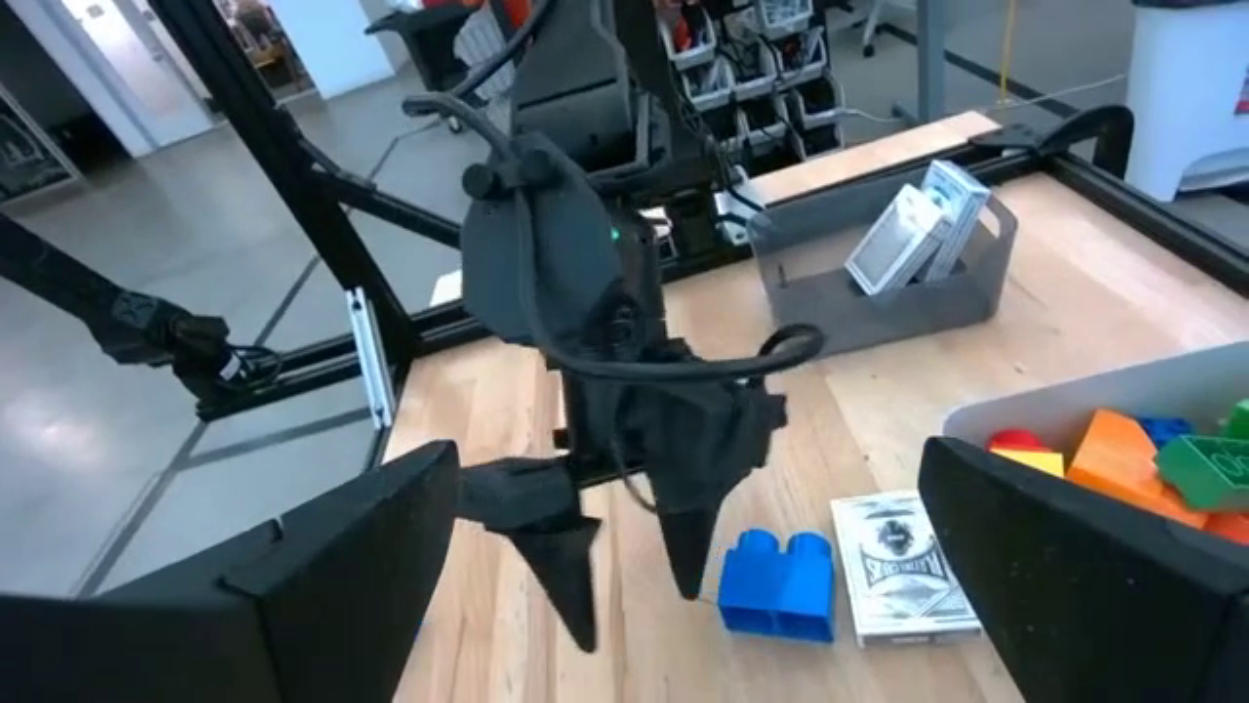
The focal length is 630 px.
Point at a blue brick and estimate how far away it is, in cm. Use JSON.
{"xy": [775, 584], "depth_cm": 36.7}
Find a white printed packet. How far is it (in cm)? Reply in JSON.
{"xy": [904, 567], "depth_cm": 36.5}
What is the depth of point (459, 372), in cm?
69.4
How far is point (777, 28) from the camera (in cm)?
204.0
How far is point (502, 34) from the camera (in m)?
2.391
